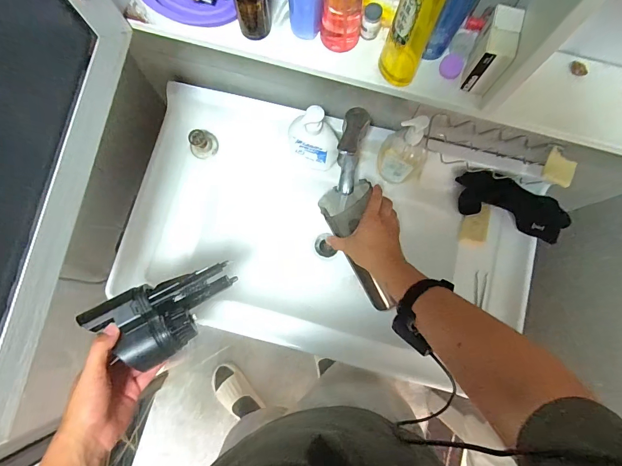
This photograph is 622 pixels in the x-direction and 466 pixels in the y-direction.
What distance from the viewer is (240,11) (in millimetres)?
395

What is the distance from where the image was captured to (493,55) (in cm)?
36.0

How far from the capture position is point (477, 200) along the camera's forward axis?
2.463 ft

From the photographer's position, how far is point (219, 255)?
80.7 cm

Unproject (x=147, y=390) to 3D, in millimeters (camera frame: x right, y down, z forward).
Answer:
(-641, 620, 1399)

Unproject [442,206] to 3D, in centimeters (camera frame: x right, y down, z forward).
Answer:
(28.4, -5.8, 76.9)

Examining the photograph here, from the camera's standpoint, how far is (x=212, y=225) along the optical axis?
2.633ft

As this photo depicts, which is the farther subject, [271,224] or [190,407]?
[190,407]

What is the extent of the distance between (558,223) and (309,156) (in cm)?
51.0

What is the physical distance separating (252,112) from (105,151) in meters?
0.330

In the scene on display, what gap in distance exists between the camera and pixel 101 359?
1.430 feet

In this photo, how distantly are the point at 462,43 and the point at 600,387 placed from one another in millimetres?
672

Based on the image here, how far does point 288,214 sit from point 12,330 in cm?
59.0

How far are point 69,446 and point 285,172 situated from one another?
0.630m

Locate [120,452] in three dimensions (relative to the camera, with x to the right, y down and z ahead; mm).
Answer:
(-724, 837, 1357)

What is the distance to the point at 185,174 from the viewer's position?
2.563 feet

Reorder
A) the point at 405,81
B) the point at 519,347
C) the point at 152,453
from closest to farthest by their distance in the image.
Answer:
the point at 519,347 → the point at 405,81 → the point at 152,453

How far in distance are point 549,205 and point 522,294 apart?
7.39 inches

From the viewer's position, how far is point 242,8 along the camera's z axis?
38.9 centimetres

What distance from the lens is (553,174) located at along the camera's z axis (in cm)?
62.7

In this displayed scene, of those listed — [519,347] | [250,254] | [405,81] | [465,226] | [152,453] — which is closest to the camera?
[519,347]

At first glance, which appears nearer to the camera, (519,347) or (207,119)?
(519,347)

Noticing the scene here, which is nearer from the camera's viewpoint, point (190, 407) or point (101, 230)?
point (101, 230)
